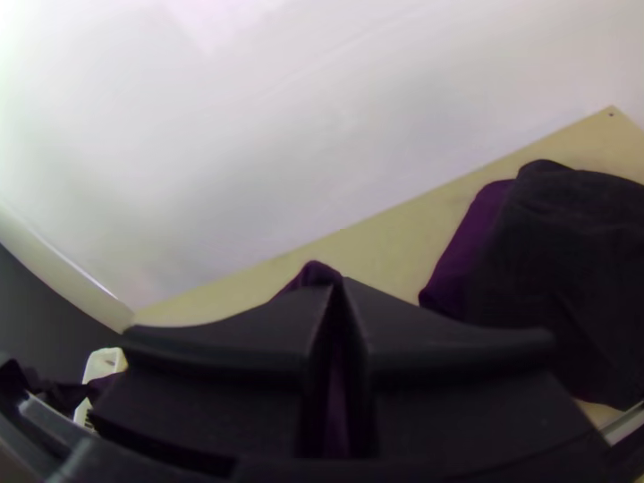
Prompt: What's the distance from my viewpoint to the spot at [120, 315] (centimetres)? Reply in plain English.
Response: The spot at [120, 315] has a depth from the camera of 121.9 cm.

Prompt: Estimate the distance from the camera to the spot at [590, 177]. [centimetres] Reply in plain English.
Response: The spot at [590, 177] has a depth from the camera of 18.3 cm.

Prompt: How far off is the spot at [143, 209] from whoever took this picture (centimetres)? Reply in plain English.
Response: The spot at [143, 209] lies at roughly 64.5 cm from the camera.

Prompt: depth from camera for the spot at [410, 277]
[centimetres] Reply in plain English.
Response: Along the camera's viewing axis, the spot at [410, 277] is 36.4 cm out.

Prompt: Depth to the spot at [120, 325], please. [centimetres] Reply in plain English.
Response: The picture puts the spot at [120, 325] at a depth of 133.8 cm.

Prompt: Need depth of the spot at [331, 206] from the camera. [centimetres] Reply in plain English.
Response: Relative to the camera, the spot at [331, 206] sits at a depth of 60.7 cm.

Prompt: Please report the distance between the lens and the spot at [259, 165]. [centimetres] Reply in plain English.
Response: Seen from the camera, the spot at [259, 165] lies at a depth of 54.1 cm.

